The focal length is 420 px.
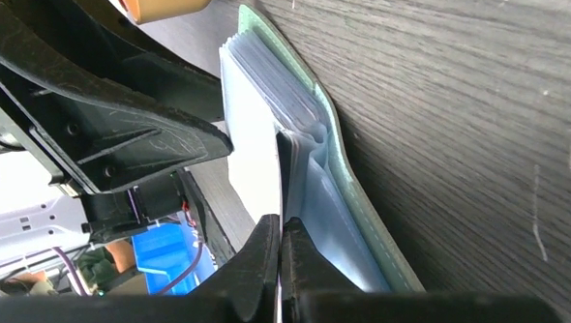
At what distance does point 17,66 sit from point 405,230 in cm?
17.2

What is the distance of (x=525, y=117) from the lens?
79 millimetres

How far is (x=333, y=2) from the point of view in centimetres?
12.6

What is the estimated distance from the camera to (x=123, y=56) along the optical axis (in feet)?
0.737

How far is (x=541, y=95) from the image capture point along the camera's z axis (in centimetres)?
7.4

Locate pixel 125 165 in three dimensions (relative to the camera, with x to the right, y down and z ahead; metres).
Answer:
(-0.087, 0.002, 0.228)

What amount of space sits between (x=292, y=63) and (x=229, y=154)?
0.221ft

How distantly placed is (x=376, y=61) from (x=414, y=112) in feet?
0.062

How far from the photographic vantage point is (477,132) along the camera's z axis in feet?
0.297

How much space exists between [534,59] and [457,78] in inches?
0.75

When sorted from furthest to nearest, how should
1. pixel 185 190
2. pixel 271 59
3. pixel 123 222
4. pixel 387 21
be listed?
pixel 185 190 > pixel 123 222 > pixel 271 59 > pixel 387 21

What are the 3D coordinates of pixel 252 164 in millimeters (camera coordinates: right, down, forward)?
(-15, 2, 190)

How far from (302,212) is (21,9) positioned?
169 millimetres

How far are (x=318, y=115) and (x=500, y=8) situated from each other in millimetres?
77

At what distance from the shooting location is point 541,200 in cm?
8.1

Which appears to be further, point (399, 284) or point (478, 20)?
point (399, 284)

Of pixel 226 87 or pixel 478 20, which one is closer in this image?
pixel 478 20

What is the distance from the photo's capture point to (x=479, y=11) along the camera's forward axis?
3.20 inches

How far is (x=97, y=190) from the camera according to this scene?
222mm

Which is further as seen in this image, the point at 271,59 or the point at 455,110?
the point at 271,59

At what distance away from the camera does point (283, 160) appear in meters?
0.145

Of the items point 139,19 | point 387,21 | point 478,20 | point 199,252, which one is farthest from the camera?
point 199,252

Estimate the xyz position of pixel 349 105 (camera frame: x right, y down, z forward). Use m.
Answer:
(0.021, -0.018, 0.136)
